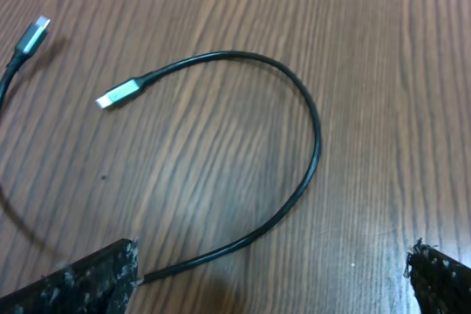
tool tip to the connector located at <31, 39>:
231 millimeters
